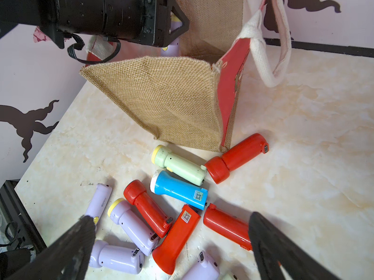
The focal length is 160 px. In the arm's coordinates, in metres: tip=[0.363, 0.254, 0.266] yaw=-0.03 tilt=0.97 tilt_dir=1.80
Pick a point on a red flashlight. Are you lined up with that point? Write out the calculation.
Red flashlight: at (226, 227)
Spot straight below the gripper: (213, 220)
Gap right in the image ≈ 0.021 m
Gap up in the image ≈ -0.009 m
Image right, in the arm's axes = (cos(yaw), sin(yaw)) = (cos(-0.03), sin(-0.03)) = (1.000, -0.030)
Image up, in the arm's axes = (-sin(yaw), cos(yaw)) = (0.030, 1.000)
Move = gap right × image right + gap up × image up = 0.021 × (1.000, -0.030) + (-0.009) × (0.030, 1.000) = (0.021, -0.010) m
Target = tip + move = (0.363, 0.254) + (0.021, -0.010) = (0.384, 0.244) m
Distance to move = √(0.021² + (-0.010)²) = 0.023 m
Lined up (within 0.02 m)? 0.023 ≥ 0.02, so no
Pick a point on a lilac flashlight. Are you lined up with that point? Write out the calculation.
Lilac flashlight: at (100, 201)
Spot straight below the gripper: (213, 220)
Gap right in the image ≈ -0.264 m
Gap up in the image ≈ 0.035 m
Image right, in the arm's axes = (cos(yaw), sin(yaw)) = (cos(-0.03), sin(-0.03)) = (1.000, -0.030)
Image up, in the arm's axes = (-sin(yaw), cos(yaw)) = (0.030, 1.000)
Move = gap right × image right + gap up × image up = -0.264 × (1.000, -0.030) + 0.035 × (0.030, 1.000) = (-0.263, 0.043) m
Target = tip + move = (0.363, 0.254) + (-0.263, 0.043) = (0.100, 0.297) m
Distance to move = √((-0.263)² + 0.043²) = 0.266 m
Lined up (within 0.02 m)? 0.266 ≥ 0.02, so no
